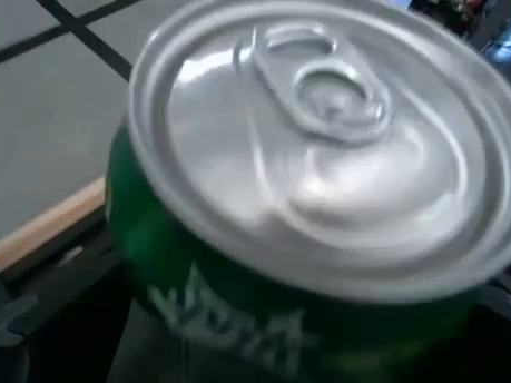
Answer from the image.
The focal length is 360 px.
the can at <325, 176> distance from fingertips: 2.0 inches
